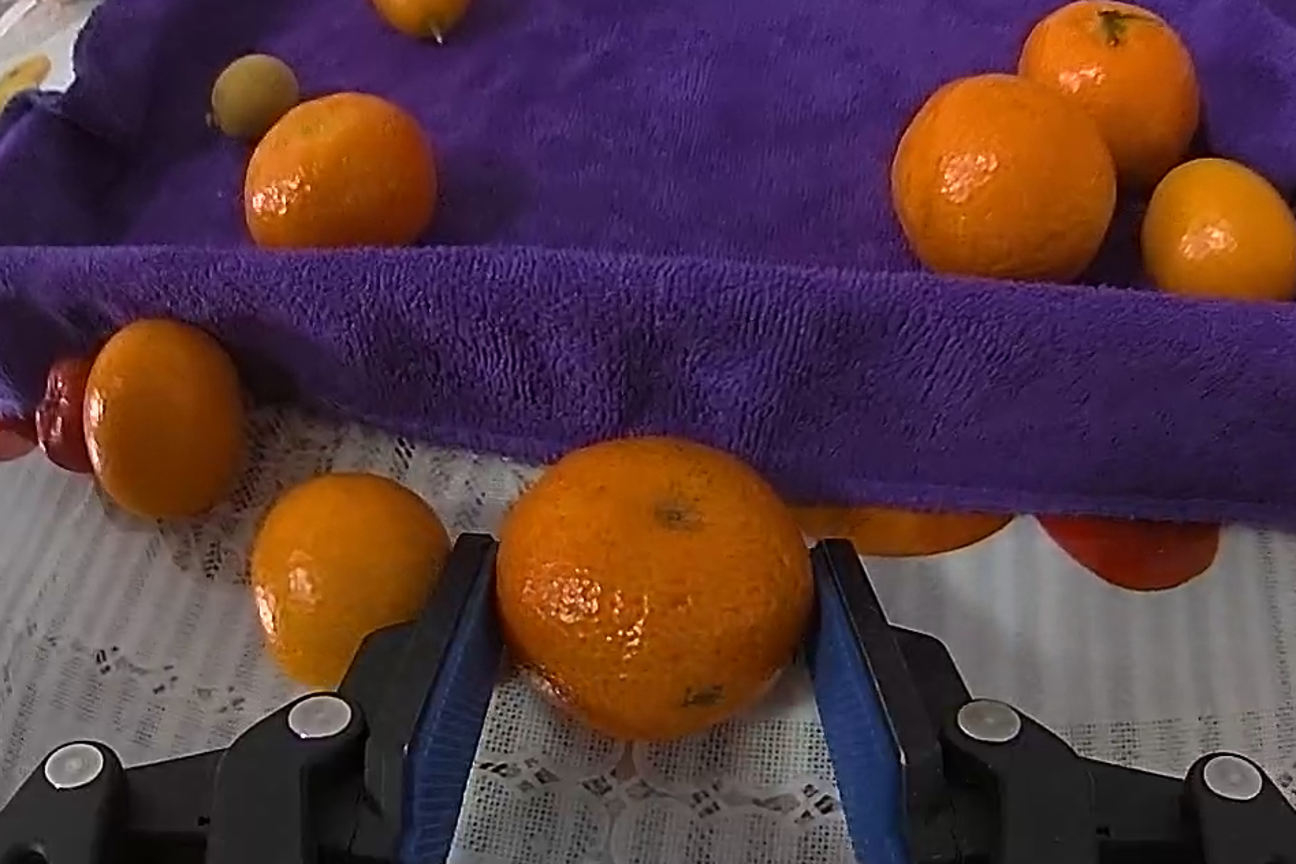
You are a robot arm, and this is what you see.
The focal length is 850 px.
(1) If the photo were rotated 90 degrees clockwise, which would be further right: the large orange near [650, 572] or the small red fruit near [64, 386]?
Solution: The small red fruit
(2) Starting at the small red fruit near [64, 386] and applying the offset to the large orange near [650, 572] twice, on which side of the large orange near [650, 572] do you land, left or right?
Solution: Right
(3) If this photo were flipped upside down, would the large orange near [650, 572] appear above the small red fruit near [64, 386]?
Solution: Yes
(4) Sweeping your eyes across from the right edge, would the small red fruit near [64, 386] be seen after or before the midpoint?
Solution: After
